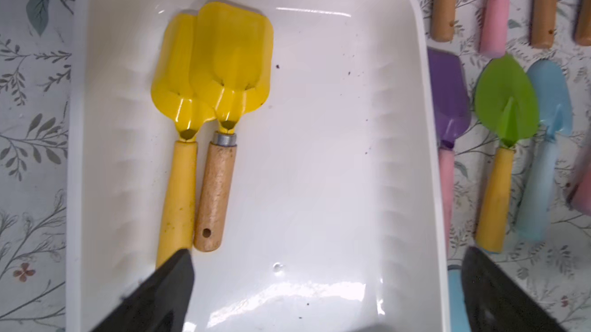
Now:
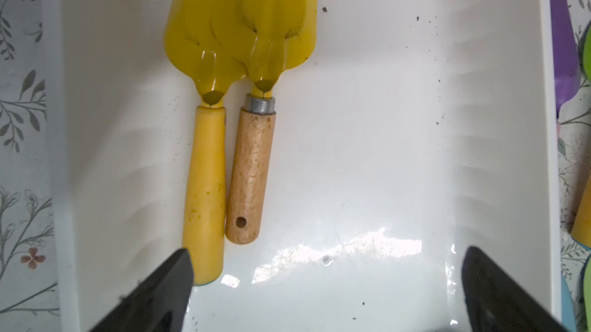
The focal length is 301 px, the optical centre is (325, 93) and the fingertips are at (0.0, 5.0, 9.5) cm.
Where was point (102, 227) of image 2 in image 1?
[96, 235]
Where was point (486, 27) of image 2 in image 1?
[397, 81]
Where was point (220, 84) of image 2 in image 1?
[194, 123]
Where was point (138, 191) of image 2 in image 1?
[121, 211]
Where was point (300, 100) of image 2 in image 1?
[257, 136]
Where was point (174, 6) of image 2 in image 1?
[160, 65]
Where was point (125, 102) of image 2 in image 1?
[118, 138]
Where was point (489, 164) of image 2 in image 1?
[406, 185]
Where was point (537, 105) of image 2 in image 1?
[424, 138]
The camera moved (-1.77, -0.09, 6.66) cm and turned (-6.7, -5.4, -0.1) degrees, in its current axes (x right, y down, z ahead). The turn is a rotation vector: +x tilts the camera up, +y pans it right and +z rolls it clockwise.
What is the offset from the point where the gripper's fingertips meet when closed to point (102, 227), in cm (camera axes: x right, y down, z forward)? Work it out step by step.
Match in image 1: (96, 235)
Lens distortion: small
Corrected for the turn = (96, 235) rotated by (6.7, 5.4, 0.1) degrees = (146, 187)
Shift in x = 146 - 102 = 44 px
Pixels from centre = 146 - 325 = -179 px
Depth = (focal length * move right - pixels from centre * move ahead) / shift = (301 * (-1.77) - (-179) * 6.66) / 44 = (-532.77 - (-1192.14)) / 44 = 659.37 / 44 = 15.0 cm
Right of the camera ≈ -11.2 cm
Down from the camera ≈ 6.3 cm
From the fingertips = (right, down, depth) - fingertips = (-11.2, 6.3, 15.0) - (0.0, 5.0, 9.5) = (-11.2, 1.3, 5.5) cm
If I closed now, would that point be between the fingertips? no
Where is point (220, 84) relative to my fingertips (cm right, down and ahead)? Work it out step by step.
Match in image 1: (194, 123)
Lens distortion: small
Corrected for the turn = (194, 123) rotated by (6.7, 5.4, 0.1) degrees = (227, 87)
Shift in x = 227 - 220 = 7 px, too small to triangulate
Depth by eye ≈ 17.3 cm
Right of the camera = (x - centre x) * depth / focal length = (220 - 325) * 17.3 / 301 = -6.0 cm
Down from the camera = (y - centre y) * depth / focal length = (84 - 93) * 17.3 / 301 = -0.5 cm
From the fingertips = (right, down, depth) - fingertips = (-6.0, -0.5, 17.3) - (0.0, 5.0, 9.5) = (-6.0, -5.5, 7.8) cm
If I closed now, would that point be between the fingertips? no
